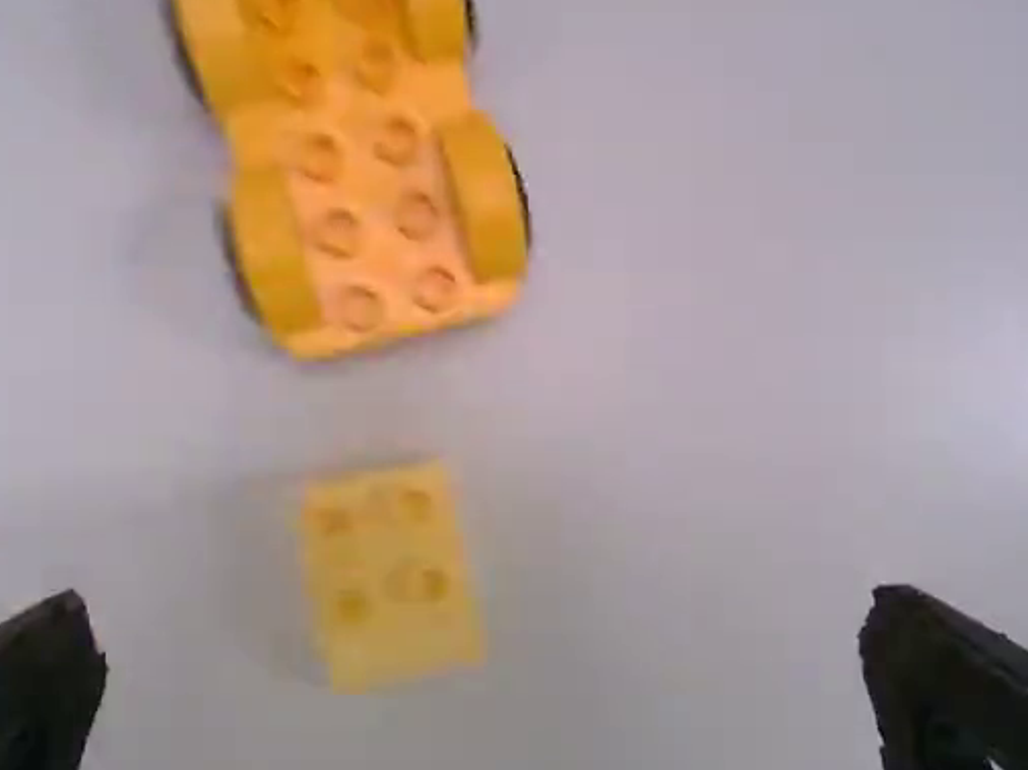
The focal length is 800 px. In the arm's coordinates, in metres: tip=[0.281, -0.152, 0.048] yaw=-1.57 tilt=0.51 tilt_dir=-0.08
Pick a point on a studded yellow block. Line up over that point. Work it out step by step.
Studded yellow block: pixel (389, 582)
Going straight down, the gripper lands at: (467, 516)
Offset right in the image: about -0.017 m
Offset up in the image: about -0.010 m
Image right, in the arm's axes = (cos(yaw), sin(yaw)) = (cos(-1.57), sin(-1.57)) = (0.001, -1.000)
Image up, in the arm's axes = (-sin(yaw), cos(yaw)) = (1.000, 0.001)
Move = offset right * image right + offset up * image up = -0.017 * (0.001, -1.000) + (-0.010) * (1.000, 0.001) = (-0.010, 0.017) m
New position = tip + move = (0.281, -0.152) + (-0.010, 0.017) = (0.271, -0.135) m
Length of the move = sqrt((-0.010)^2 + 0.017^2) = 0.01972 m
Already lined up (within 0.02 m)? 0.01972 < 0.02, so yes
